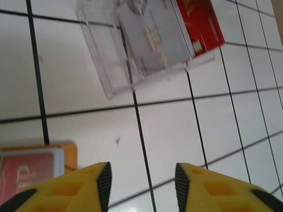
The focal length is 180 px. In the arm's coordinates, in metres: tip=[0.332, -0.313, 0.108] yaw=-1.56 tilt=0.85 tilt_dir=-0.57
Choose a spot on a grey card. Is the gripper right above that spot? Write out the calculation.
Grey card: pixel (150, 39)
Going straight down, the gripper lands at: (90, 159)
Gap right in the picture: about 0.044 m
Gap up in the picture: about 0.126 m
Picture right, in the arm's axes = (cos(yaw), sin(yaw)) = (cos(-1.56), sin(-1.56)) = (0.011, -1.000)
Picture up, in the arm's axes = (-sin(yaw), cos(yaw)) = (1.000, 0.011)
Move = gap right * picture right + gap up * picture up = 0.044 * (0.011, -1.000) + 0.126 * (1.000, 0.011) = (0.126, -0.043) m
Goal = tip + move = (0.332, -0.313) + (0.126, -0.043) = (0.458, -0.356) m
Distance to move = sqrt(0.126^2 + (-0.043)^2) = 0.133 m
Lined up (within 0.02 m)? 0.133 >= 0.02, so no
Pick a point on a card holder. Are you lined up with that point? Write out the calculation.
Card holder: pixel (70, 154)
Going straight down, the gripper lands at: (90, 159)
Gap right in the picture: about -0.021 m
Gap up in the picture: about 0.005 m
Picture right, in the arm's axes = (cos(yaw), sin(yaw)) = (cos(-1.56), sin(-1.56)) = (0.011, -1.000)
Picture up, in the arm's axes = (-sin(yaw), cos(yaw)) = (1.000, 0.011)
Move = gap right * picture right + gap up * picture up = -0.021 * (0.011, -1.000) + 0.005 * (1.000, 0.011) = (0.005, 0.021) m
Goal = tip + move = (0.332, -0.313) + (0.005, 0.021) = (0.337, -0.292) m
Distance to move = sqrt(0.005^2 + 0.021^2) = 0.022 m
Lined up (within 0.02 m)? 0.022 >= 0.02, so no
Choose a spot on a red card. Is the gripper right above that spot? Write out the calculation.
Red card: pixel (26, 177)
Going straight down, the gripper lands at: (90, 159)
Gap right in the picture: about -0.053 m
Gap up in the picture: about -0.010 m
Picture right, in the arm's axes = (cos(yaw), sin(yaw)) = (cos(-1.56), sin(-1.56)) = (0.011, -1.000)
Picture up, in the arm's axes = (-sin(yaw), cos(yaw)) = (1.000, 0.011)
Move = gap right * picture right + gap up * picture up = -0.053 * (0.011, -1.000) + (-0.010) * (1.000, 0.011) = (-0.011, 0.053) m
Goal = tip + move = (0.332, -0.313) + (-0.011, 0.053) = (0.321, -0.260) m
Distance to move = sqrt((-0.011)^2 + 0.053^2) = 0.054 m
Lined up (within 0.02 m)? 0.054 >= 0.02, so no
